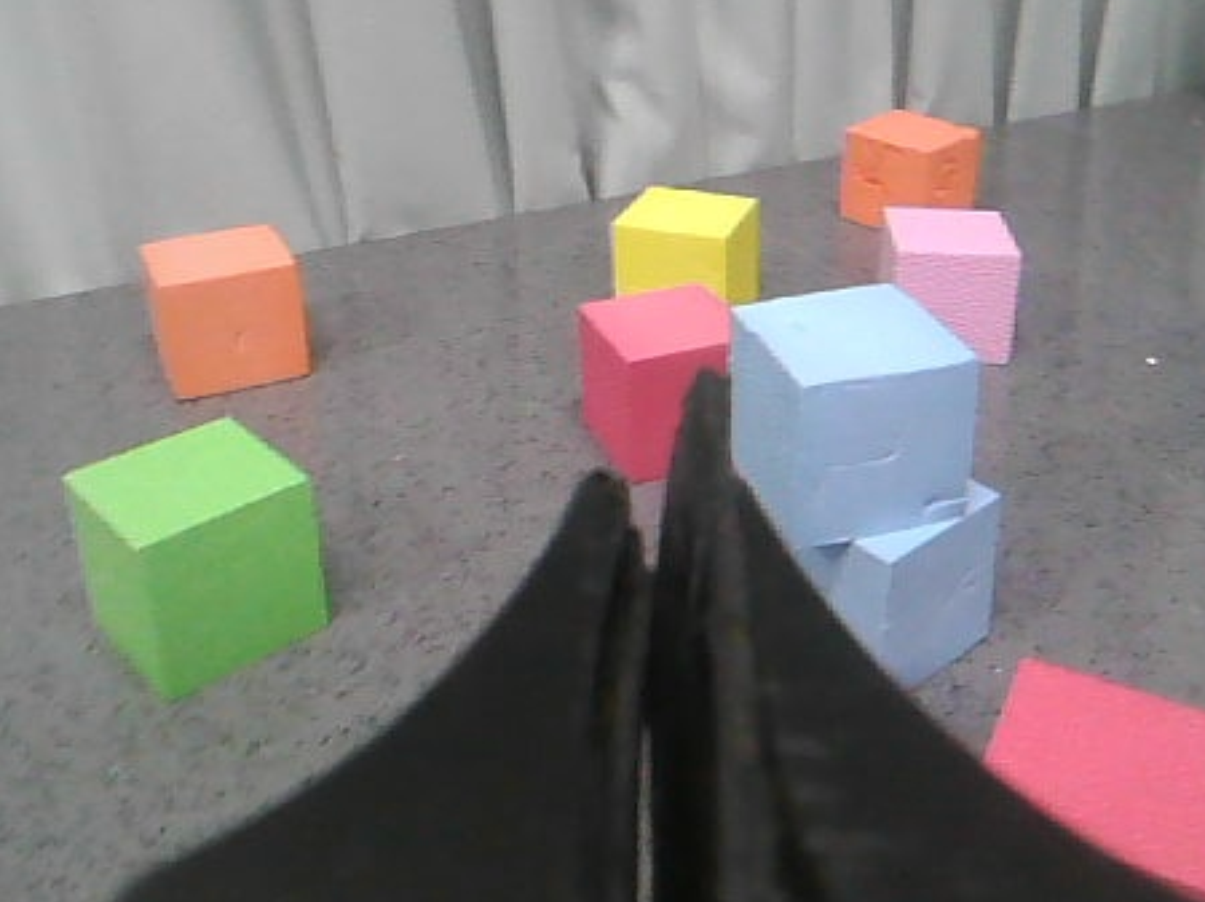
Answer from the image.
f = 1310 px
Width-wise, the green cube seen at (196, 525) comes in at 0.084 m.
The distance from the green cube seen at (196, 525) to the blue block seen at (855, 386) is 0.215 m.
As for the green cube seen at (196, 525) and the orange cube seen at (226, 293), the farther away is the orange cube.
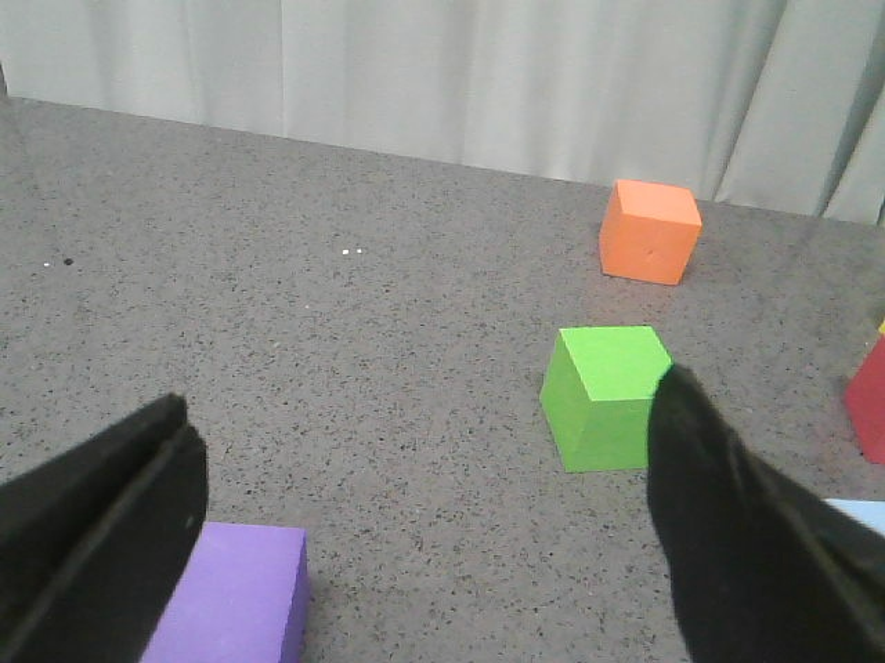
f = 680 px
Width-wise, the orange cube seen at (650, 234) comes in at 0.076 m.
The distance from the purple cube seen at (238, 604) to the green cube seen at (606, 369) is 0.225 m.
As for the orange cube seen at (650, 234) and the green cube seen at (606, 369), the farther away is the orange cube.
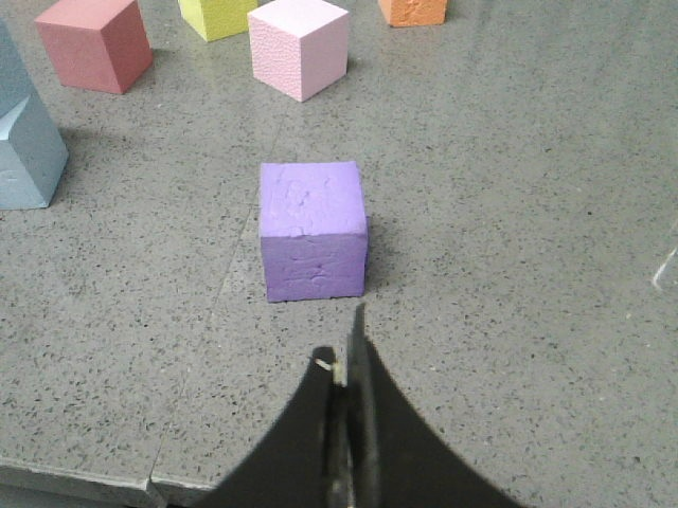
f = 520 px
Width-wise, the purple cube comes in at 0.057 m.
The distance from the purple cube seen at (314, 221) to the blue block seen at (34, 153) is 0.211 m.
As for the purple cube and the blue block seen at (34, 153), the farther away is the blue block.
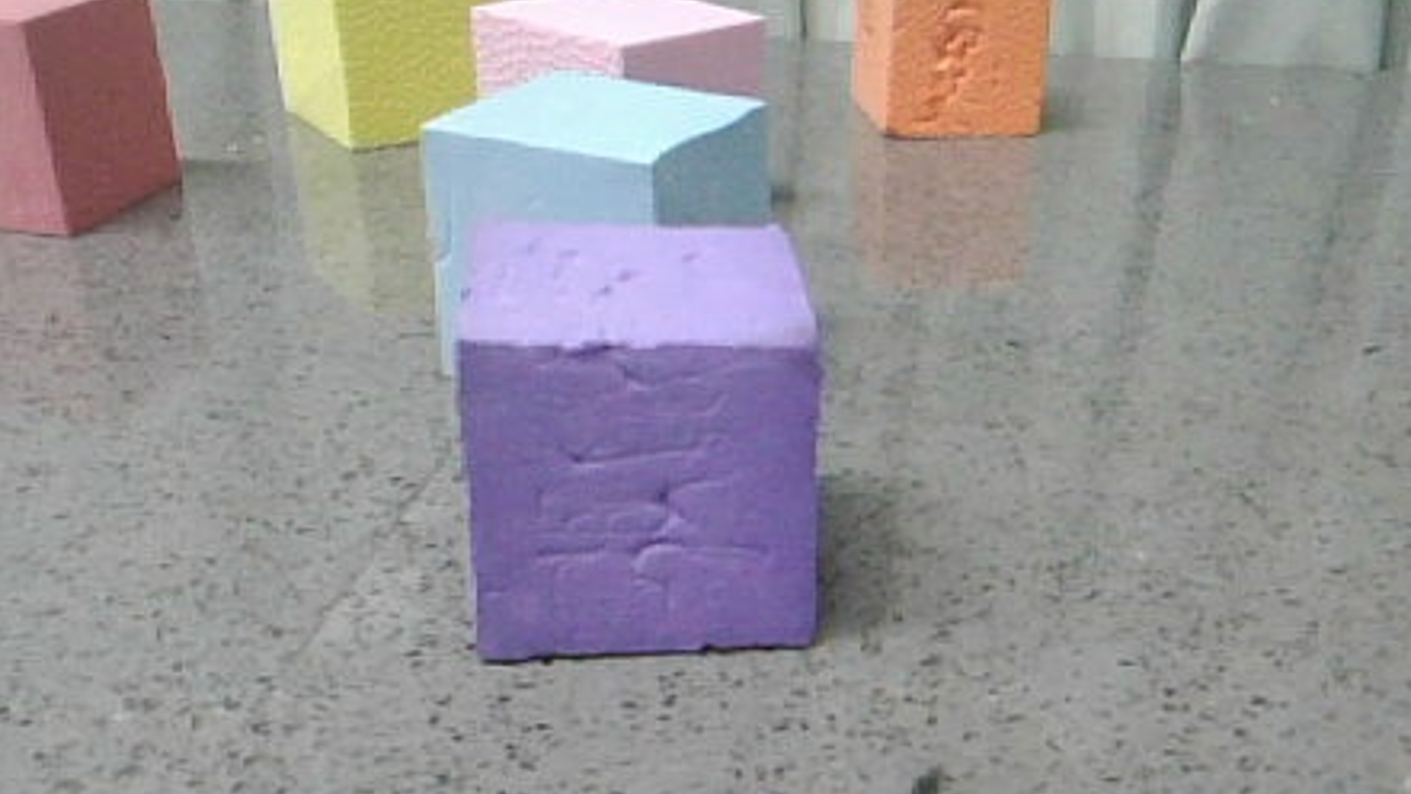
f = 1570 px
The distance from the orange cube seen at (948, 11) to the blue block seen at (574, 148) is 0.267 m.
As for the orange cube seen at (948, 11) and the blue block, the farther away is the orange cube.
